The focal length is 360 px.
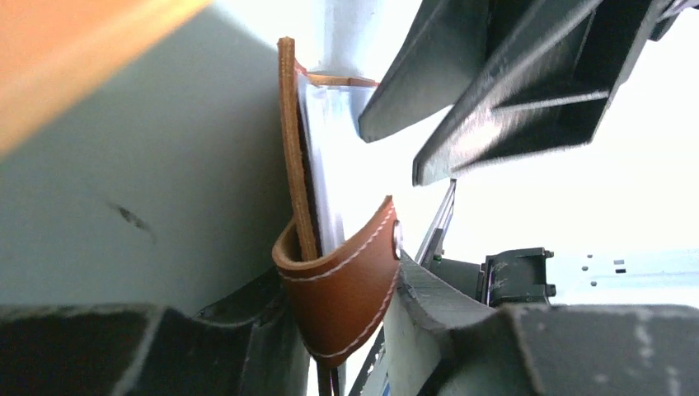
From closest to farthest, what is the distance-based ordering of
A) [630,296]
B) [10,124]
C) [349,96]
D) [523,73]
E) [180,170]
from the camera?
[10,124] < [180,170] < [523,73] < [349,96] < [630,296]

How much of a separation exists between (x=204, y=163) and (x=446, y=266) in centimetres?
39.9

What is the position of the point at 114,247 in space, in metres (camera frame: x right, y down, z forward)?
(-0.048, 0.010, 0.071)

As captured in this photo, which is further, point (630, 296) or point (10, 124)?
point (630, 296)

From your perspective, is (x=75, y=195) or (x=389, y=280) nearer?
(x=75, y=195)

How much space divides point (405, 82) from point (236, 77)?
0.081 meters

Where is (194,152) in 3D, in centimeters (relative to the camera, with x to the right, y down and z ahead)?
(-3.9, -1.2, 8.8)

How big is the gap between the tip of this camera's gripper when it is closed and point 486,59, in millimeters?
116

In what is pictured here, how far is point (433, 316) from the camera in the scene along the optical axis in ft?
0.216

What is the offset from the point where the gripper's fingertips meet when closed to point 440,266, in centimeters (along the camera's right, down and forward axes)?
(11.5, 6.8, 29.9)

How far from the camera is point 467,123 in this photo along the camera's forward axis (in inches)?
4.96

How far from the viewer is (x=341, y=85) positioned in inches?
6.27

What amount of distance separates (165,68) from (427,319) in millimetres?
76

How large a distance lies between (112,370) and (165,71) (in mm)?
67

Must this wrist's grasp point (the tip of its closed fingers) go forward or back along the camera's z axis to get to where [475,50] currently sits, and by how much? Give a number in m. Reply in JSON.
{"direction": "forward", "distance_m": 0.021}

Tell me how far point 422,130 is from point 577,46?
20.2 centimetres

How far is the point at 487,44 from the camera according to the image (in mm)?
174

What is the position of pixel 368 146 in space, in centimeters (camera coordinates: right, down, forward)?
(0.9, -2.9, 19.4)

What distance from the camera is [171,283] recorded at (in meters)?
0.086

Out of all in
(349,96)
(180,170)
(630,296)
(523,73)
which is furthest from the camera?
(630,296)

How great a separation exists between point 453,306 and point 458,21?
5.16 inches

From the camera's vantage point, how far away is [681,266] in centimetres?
32.5

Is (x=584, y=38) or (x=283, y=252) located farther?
(x=584, y=38)

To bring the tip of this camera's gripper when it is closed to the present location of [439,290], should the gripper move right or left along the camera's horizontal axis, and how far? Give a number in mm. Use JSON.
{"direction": "right", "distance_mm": 23}

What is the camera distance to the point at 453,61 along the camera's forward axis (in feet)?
0.544

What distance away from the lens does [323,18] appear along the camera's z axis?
0.465 feet

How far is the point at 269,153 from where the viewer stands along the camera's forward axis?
0.388ft
